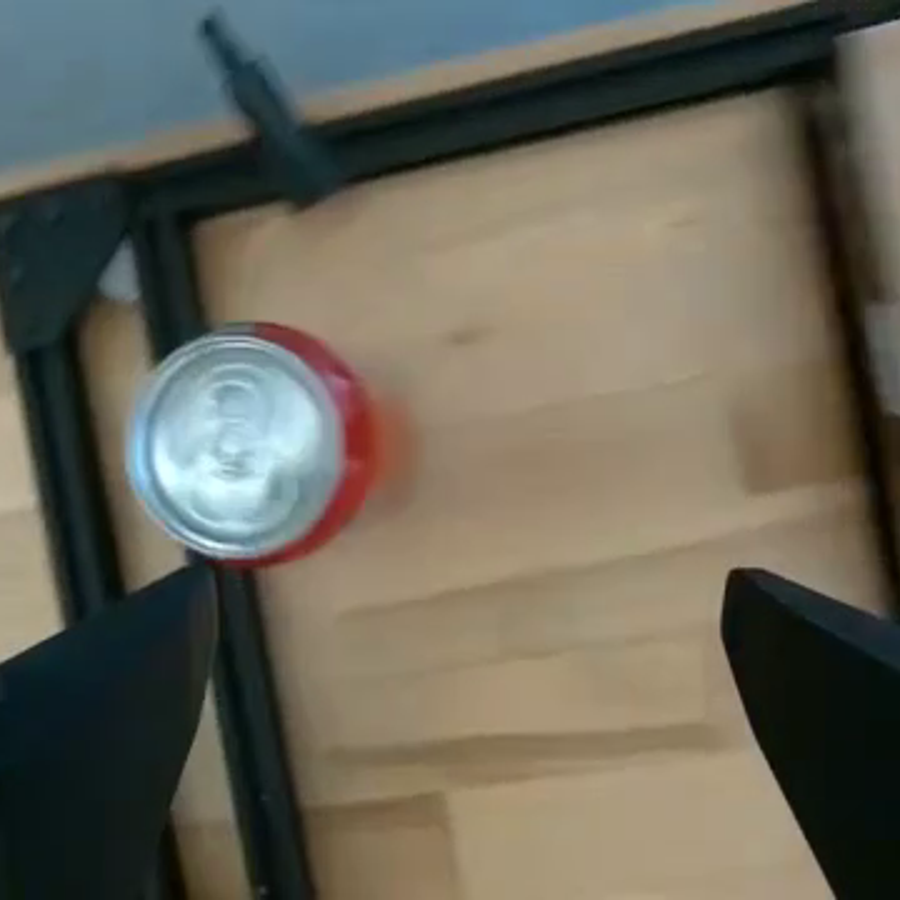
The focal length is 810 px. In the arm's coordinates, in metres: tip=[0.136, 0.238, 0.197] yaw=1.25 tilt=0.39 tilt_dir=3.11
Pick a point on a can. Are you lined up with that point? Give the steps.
Can: at (253, 453)
Where the gripper would land: (484, 520)
Offset right in the picture ≈ -0.055 m
Offset up in the picture ≈ 0.023 m
Picture right, in the arm's axes = (cos(yaw), sin(yaw)) = (cos(1.25), sin(1.25)) = (0.315, 0.949)
Picture up, in the arm's axes = (-sin(yaw), cos(yaw)) = (-0.949, 0.315)
Move = offset right × picture right + offset up × picture up = -0.055 × (0.315, 0.949) + 0.023 × (-0.949, 0.315) = (-0.039, -0.045) m
Goal = tip + move = (0.136, 0.238) + (-0.039, -0.045) = (0.097, 0.193) m
Distance to move = √((-0.039)² + (-0.045)²) = 0.060 m
Lined up (within 0.02 m)? 0.060 ≥ 0.02, so no
